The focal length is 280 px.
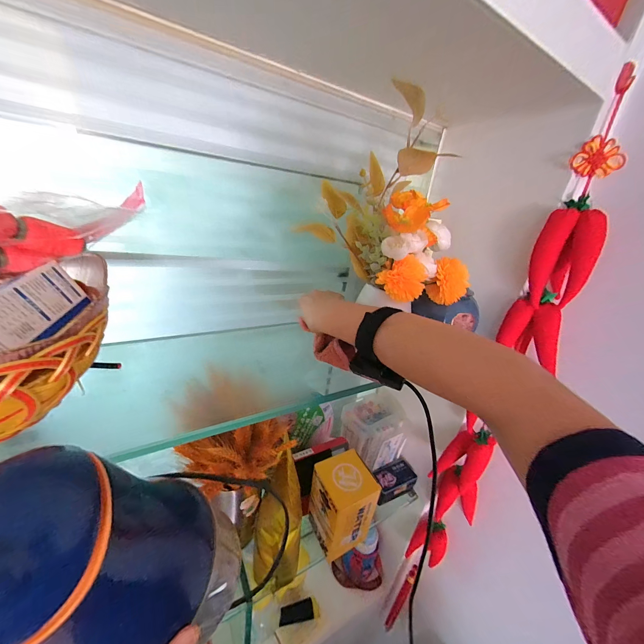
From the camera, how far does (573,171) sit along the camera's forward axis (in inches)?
15.02

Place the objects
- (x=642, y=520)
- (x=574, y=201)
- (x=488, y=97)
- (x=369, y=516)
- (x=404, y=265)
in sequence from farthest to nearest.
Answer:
(x=369, y=516) → (x=488, y=97) → (x=574, y=201) → (x=404, y=265) → (x=642, y=520)

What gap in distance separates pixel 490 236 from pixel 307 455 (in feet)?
1.833

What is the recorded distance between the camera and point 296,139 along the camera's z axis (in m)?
0.427

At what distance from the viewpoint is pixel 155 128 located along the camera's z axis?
34.6cm

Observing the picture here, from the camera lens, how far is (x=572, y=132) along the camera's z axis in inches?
14.51

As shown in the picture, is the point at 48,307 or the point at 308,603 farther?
the point at 308,603

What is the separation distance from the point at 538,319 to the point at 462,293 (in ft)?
0.457

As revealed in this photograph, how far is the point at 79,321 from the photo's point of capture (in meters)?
0.222

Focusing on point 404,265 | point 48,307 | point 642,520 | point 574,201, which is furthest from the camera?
point 574,201

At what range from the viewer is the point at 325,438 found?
0.670 m

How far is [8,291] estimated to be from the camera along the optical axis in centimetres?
21.8

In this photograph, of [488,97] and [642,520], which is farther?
[488,97]

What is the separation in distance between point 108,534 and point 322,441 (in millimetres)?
591

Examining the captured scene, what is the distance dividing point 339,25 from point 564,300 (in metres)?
0.726

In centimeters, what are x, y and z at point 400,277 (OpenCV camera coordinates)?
(10.3, -5.8, 35.8)

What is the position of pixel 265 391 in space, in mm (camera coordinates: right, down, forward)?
(-110, 136, 537)

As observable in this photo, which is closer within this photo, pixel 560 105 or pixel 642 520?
pixel 642 520

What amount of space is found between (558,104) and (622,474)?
462 millimetres

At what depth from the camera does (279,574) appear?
0.459 meters

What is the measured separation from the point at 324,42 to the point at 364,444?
929 mm

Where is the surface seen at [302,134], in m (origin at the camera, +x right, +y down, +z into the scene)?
(-0.030, -0.286, 0.421)

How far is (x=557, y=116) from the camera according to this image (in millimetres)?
379
